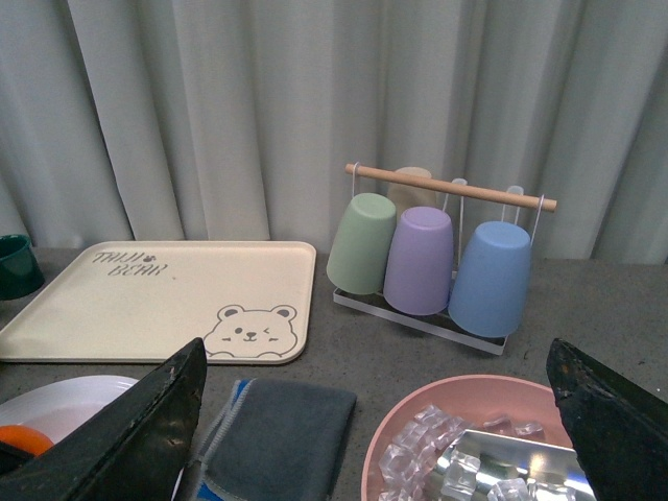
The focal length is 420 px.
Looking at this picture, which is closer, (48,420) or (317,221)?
(48,420)

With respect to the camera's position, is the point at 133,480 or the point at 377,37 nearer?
the point at 133,480

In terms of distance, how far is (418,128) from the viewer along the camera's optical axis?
1.946ft

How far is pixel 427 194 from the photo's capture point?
53.3 centimetres

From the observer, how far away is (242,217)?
67.2cm

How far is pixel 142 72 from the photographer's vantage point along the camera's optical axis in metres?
0.554

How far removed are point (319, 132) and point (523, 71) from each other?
28.2cm

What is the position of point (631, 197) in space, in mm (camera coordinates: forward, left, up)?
(630, -455, 88)

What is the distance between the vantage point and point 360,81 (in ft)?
1.822

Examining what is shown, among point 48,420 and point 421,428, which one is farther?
point 48,420

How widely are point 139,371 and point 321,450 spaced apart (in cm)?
24.5

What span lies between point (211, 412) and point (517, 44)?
0.580 metres

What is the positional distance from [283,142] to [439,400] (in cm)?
43.2

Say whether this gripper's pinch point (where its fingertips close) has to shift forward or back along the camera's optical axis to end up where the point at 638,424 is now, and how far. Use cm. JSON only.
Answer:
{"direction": "back", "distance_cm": 2.7}

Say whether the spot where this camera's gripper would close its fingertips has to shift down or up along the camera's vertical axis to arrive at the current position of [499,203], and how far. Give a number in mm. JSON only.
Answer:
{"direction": "up", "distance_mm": 83}

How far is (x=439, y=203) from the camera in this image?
1.785 feet

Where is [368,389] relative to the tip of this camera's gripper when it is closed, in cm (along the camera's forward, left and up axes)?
(34.5, -2.9, -12.1)

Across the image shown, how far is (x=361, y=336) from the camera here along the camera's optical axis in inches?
20.35

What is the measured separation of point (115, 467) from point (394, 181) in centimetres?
49.7

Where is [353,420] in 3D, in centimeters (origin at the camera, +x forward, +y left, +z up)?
(41.1, -1.9, -16.3)

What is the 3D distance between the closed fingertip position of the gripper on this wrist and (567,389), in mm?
46

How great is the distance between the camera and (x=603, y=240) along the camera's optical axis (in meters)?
0.674

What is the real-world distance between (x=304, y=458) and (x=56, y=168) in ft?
1.872

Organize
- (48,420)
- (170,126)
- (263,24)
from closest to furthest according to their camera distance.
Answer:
1. (48,420)
2. (263,24)
3. (170,126)

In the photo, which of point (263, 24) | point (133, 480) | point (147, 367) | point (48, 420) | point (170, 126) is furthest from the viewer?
point (170, 126)

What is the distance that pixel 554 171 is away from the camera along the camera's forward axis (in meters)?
0.641

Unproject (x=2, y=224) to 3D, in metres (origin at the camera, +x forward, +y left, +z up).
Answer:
(0.696, 0.562, 0.052)
